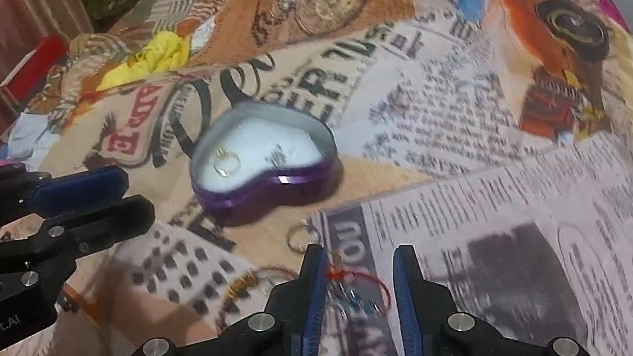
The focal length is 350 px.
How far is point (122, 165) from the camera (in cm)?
27.8
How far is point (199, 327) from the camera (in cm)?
16.4
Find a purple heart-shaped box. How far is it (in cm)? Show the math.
Location: (276, 188)
Edges: (190, 179), (332, 135)
Span in the image = sqrt((332 - 190)^2 + (179 - 135)^2) = 149 px
True span: about 9.9 cm
Depth = focal length * true span / span in the image = 350 * 9.9 / 149 = 23.3 cm
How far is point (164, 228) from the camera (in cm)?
22.1
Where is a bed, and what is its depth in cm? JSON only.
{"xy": [535, 194], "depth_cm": 22.2}
